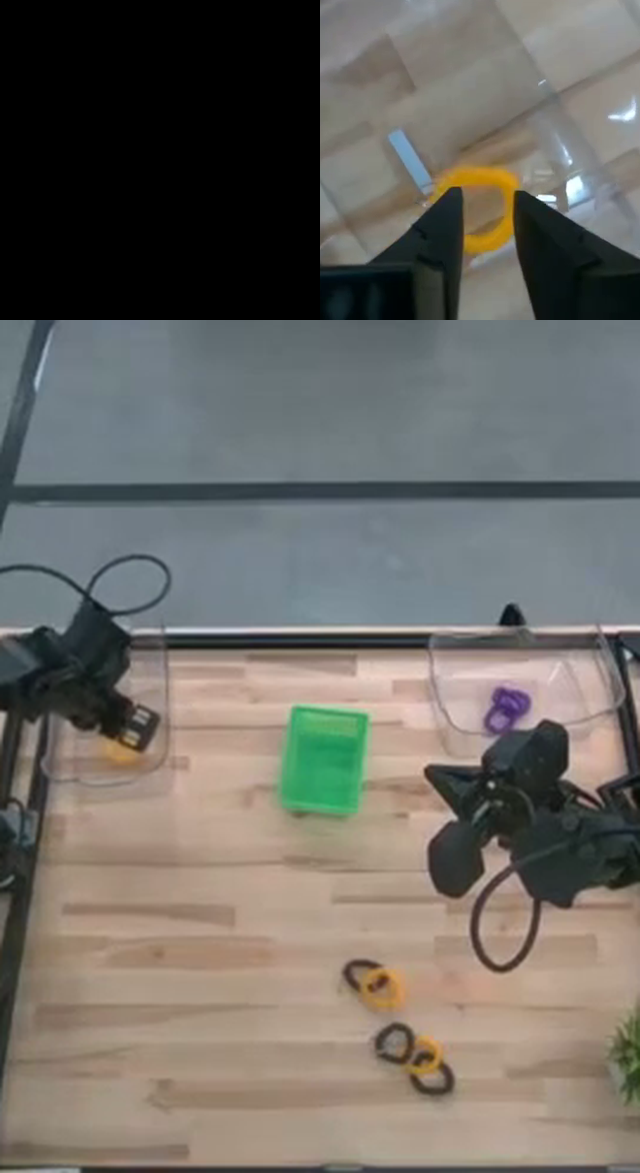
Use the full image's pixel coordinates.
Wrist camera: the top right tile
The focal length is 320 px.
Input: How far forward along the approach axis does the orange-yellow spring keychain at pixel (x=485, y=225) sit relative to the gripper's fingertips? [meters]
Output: 0.061
